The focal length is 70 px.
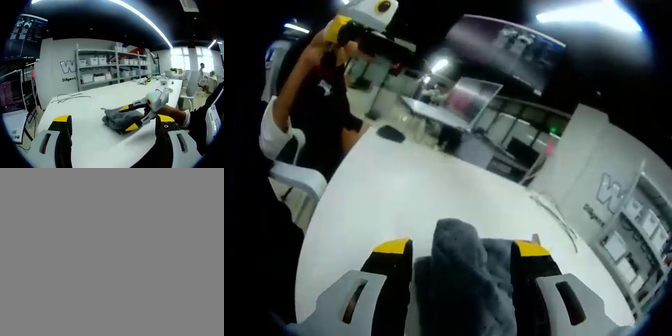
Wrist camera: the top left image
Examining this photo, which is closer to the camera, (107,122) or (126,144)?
(126,144)

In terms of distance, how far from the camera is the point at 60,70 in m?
2.201

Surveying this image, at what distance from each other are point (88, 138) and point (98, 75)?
2961mm

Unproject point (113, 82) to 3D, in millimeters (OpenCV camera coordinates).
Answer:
(11, -41, 3472)

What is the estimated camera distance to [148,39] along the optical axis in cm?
345.4

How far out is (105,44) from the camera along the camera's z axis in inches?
125.34

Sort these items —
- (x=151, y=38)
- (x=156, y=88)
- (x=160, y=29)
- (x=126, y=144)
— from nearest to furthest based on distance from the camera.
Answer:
1. (x=126, y=144)
2. (x=156, y=88)
3. (x=160, y=29)
4. (x=151, y=38)

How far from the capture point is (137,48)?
4634 millimetres

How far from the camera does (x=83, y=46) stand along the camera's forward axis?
2.627 m

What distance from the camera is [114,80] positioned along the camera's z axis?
2905 mm

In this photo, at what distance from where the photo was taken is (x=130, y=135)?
10.54 inches

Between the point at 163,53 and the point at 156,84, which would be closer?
the point at 156,84

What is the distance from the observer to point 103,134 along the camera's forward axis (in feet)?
0.955

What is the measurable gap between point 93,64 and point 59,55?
4.751 ft

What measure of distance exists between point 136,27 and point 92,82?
2.854 m

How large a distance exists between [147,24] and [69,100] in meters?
3.489

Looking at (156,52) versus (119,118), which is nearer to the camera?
(119,118)

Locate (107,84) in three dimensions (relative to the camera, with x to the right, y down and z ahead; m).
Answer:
(-0.252, 0.023, 3.294)

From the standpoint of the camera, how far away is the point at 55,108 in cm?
52.7

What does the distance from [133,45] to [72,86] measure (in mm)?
4323

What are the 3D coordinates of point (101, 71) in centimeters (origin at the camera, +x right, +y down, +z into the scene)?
(-52.1, -52.3, 317.7)

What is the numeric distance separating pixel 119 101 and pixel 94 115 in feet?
0.932

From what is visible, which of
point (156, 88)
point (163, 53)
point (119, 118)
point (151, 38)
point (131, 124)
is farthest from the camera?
point (163, 53)
